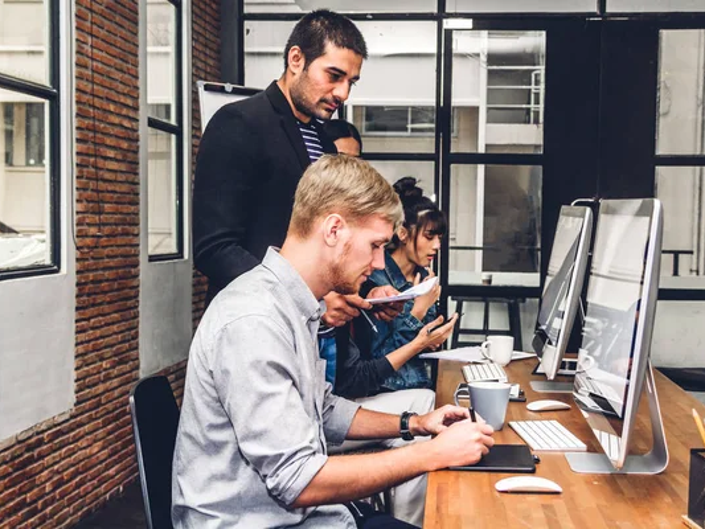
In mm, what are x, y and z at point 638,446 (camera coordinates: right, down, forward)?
(664, 423, 2089)

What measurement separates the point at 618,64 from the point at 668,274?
1451 mm

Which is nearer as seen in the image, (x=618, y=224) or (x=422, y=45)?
(x=618, y=224)

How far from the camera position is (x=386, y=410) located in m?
3.07

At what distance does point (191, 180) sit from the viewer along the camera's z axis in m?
5.84

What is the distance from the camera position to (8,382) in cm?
350

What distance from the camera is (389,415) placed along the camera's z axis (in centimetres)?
212

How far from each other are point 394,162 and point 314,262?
4.60 meters

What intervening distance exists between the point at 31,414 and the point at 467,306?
128 inches

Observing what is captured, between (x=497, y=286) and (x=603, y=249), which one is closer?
(x=603, y=249)

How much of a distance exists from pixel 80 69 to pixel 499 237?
3084 millimetres

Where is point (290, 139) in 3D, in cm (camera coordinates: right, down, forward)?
(-18, -37, 264)

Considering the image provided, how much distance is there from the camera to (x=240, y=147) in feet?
8.25

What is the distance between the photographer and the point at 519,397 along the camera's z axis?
271 centimetres

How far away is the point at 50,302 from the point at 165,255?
1630 mm

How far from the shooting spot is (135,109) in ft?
16.0

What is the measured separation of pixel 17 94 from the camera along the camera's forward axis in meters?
3.74

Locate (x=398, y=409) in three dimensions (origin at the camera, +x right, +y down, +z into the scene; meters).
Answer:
(0.16, 0.50, 3.09)

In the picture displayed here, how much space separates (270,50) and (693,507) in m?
5.31

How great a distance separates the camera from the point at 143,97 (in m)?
4.99

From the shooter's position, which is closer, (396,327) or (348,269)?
(348,269)

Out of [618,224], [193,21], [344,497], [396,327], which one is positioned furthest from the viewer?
[193,21]

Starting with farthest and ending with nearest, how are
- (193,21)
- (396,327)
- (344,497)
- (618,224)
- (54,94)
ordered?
(193,21) > (54,94) > (396,327) > (618,224) > (344,497)
